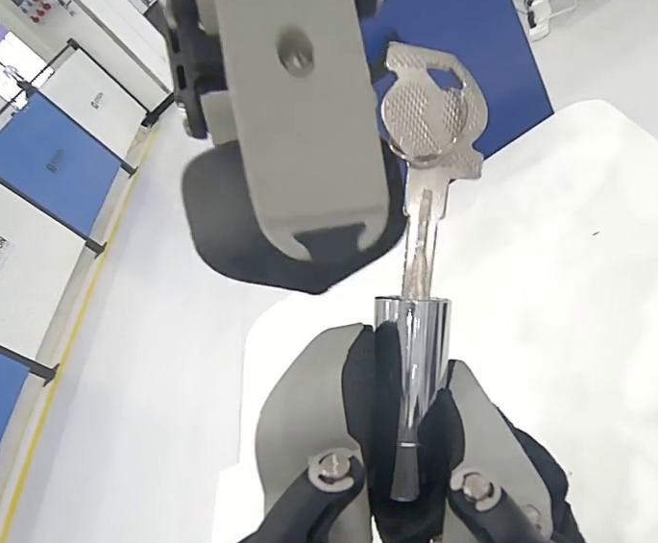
depth separation the spot at (x=420, y=328) to the spot at (x=513, y=125): 0.55 metres
measured depth of the spot at (x=177, y=372): 2.23 metres
the spot at (x=71, y=42) camera depth: 5.70 metres
true distance the spot at (x=513, y=125) to the spot at (x=420, y=328): 0.64 metres
distance from camera to the spot at (x=183, y=296): 2.73 metres
lens-to-spot at (x=128, y=328) distance: 2.98 metres
